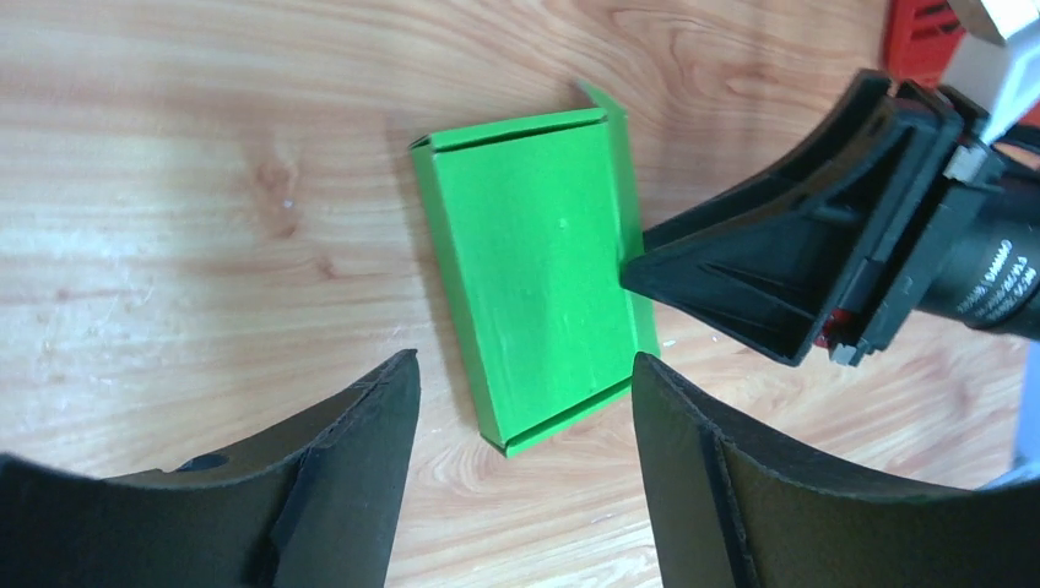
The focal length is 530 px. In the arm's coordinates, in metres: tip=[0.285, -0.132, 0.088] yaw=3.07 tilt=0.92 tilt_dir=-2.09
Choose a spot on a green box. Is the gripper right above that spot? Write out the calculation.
Green box: at (525, 178)
Spot straight below the gripper: (425, 323)
Error right in the image ≈ 0.031 m
Error up in the image ≈ 0.059 m
Image right, in the arm's axes = (cos(yaw), sin(yaw)) = (cos(3.07), sin(3.07)) = (-0.997, 0.072)
Image up, in the arm's axes = (-sin(yaw), cos(yaw)) = (-0.072, -0.997)
Move = error right × image right + error up × image up = 0.031 × (-0.997, 0.072) + 0.059 × (-0.072, -0.997) = (-0.035, -0.057) m
New position = tip + move = (0.285, -0.132) + (-0.035, -0.057) = (0.250, -0.189) m
Distance to move = √((-0.035)² + (-0.057)²) = 0.067 m
Lined up (within 0.02 m)? 0.067 ≥ 0.02, so no
